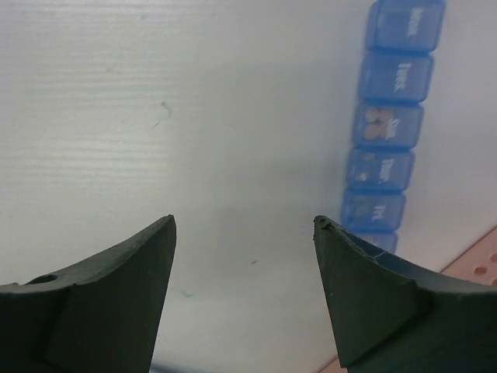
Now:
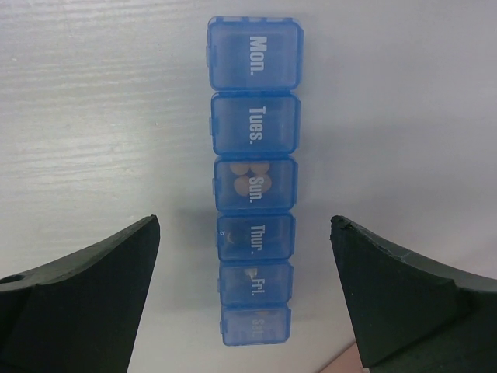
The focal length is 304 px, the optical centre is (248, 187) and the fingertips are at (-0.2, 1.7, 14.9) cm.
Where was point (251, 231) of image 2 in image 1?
[381, 164]
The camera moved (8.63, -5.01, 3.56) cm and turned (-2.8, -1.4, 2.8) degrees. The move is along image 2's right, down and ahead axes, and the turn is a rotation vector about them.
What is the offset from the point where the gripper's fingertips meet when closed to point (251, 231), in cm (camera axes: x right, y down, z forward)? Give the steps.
In image 1: (381, 164)
Lens distortion: small
With the camera's turn undone = (381, 164) rotated by (2.8, 1.4, -2.8) degrees = (389, 142)
Shift in x = 389 - 251 = 138 px
Pixels from centre = 389 - 248 = 141 px
Depth = (focal length * move right - pixels from centre * move ahead) / shift = (304 * 8.63 - 141 * 3.56) / 138 = (2623.52 - 501.96) / 138 = 2121.56 / 138 = 15.4 cm
Right of the camera = (x - centre x) * depth / focal length = (251 - 248) * 15.4 / 304 = 0.2 cm
Down from the camera = (y - centre y) * depth / focal length = (231 - 187) * 15.4 / 304 = 2.2 cm
From the fingertips = (right, down, depth) - fingertips = (0.2, 2.2, 15.4) - (-0.2, 1.7, 14.9) = (0.4, 0.5, 0.5) cm
Between the fingers? yes
